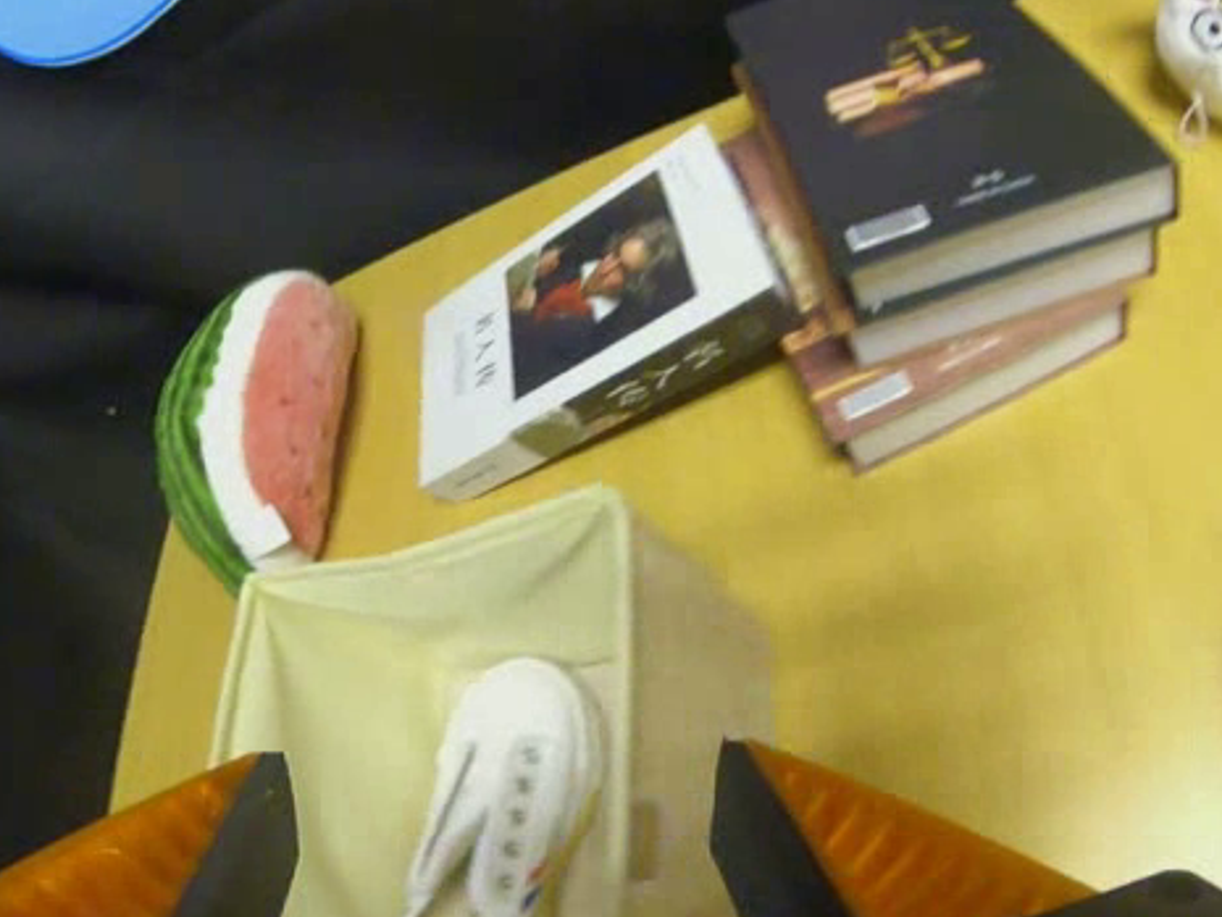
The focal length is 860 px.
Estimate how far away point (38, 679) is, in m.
0.954
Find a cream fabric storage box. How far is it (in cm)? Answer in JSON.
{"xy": [371, 671], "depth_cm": 39.7}
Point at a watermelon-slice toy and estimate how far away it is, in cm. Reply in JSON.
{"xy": [266, 421], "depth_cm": 57.0}
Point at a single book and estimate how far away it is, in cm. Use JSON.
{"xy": [595, 316], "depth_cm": 48.8}
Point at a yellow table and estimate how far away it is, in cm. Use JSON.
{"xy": [1160, 500], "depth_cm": 30.6}
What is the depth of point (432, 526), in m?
0.572
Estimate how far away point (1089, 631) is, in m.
0.300
